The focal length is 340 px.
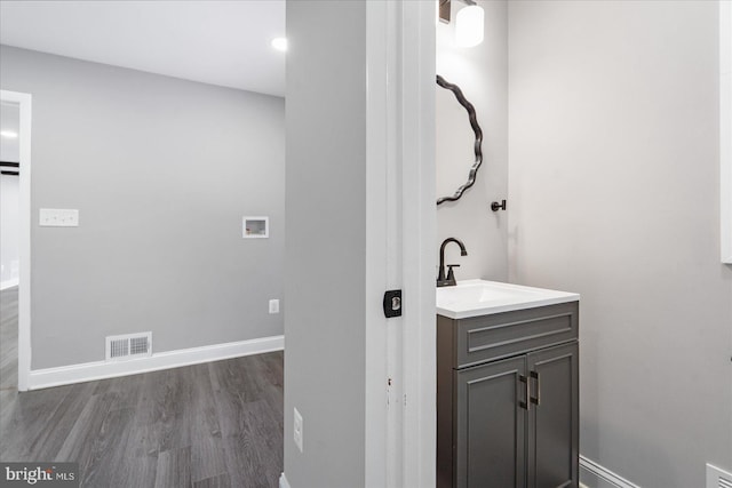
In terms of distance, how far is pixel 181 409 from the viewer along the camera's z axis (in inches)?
85.5

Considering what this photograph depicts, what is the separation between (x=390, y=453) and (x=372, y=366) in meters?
0.20

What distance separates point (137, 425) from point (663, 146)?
293 centimetres

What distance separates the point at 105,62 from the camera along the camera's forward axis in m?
2.60

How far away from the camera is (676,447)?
131cm

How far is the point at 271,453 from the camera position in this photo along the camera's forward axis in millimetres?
1747

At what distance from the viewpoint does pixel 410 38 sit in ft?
2.43

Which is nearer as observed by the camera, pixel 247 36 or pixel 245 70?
pixel 247 36

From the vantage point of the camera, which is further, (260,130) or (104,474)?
(260,130)

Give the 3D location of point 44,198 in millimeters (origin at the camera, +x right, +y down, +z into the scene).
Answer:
(-2290, -325, 2443)

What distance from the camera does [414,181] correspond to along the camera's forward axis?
750 mm

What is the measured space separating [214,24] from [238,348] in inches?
99.6

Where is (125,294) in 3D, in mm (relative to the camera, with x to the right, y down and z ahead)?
(-1900, 397, 2711)

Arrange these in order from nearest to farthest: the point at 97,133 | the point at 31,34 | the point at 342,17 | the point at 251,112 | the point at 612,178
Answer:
1. the point at 342,17
2. the point at 612,178
3. the point at 31,34
4. the point at 97,133
5. the point at 251,112

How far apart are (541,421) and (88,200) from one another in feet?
10.5

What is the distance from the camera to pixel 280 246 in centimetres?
333

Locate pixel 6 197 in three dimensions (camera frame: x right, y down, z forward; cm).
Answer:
(-712, -93, 680)

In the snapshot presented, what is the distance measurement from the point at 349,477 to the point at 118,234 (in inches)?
107

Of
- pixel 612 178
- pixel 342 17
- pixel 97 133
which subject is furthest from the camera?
pixel 97 133

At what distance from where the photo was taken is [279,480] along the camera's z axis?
1517mm

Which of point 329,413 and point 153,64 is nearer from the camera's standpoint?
point 329,413

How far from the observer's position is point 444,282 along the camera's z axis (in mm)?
1636

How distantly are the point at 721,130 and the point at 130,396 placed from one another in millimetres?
3389
